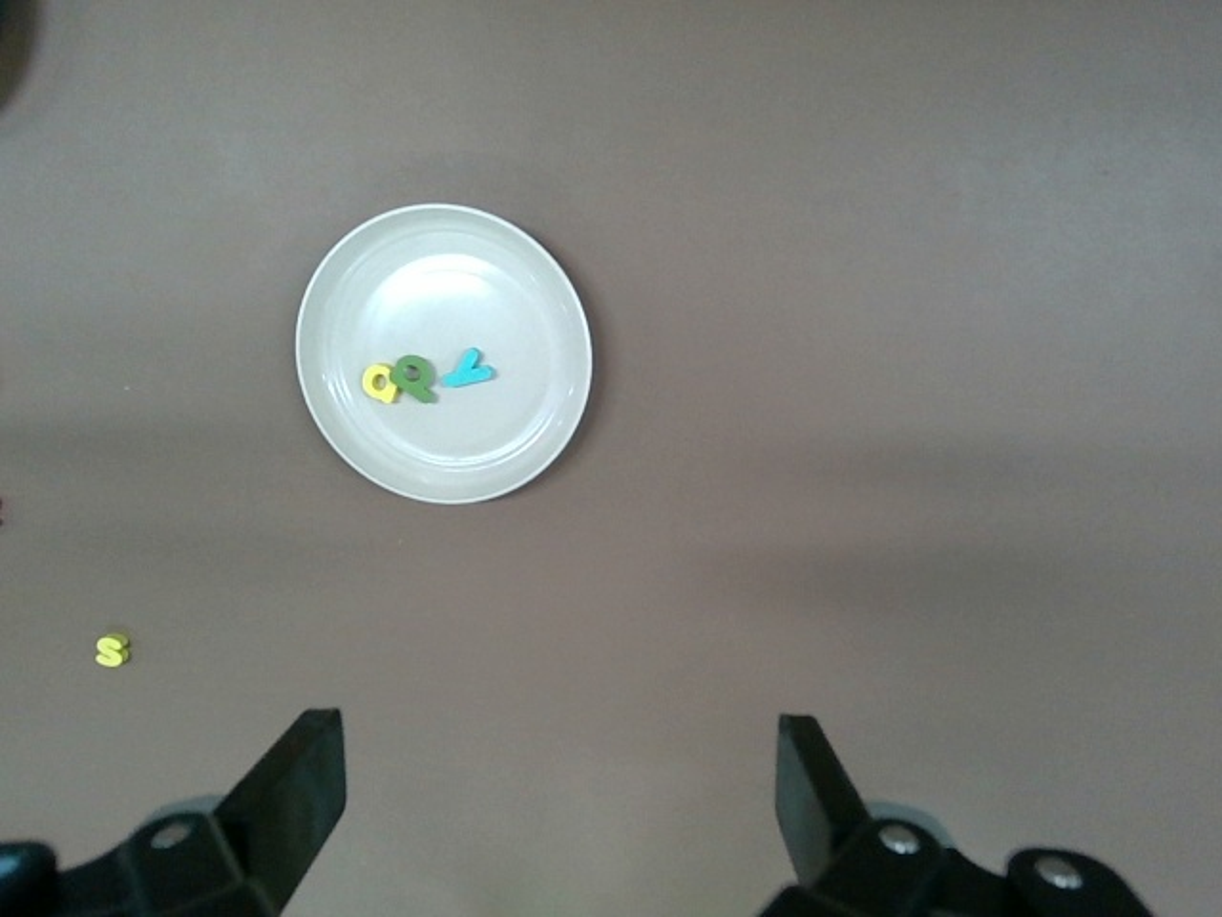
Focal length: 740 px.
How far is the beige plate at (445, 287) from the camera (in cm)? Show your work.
True size ~ 20.0 cm
Opposite edges: (444, 205), (444, 503)
Size in the image = 503 - 205 = 298 px
Depth = focal length * true size / size in the image = 740 * 20.0 / 298 = 49.7 cm
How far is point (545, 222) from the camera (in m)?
0.493
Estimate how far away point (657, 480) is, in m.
0.531
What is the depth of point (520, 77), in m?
0.473
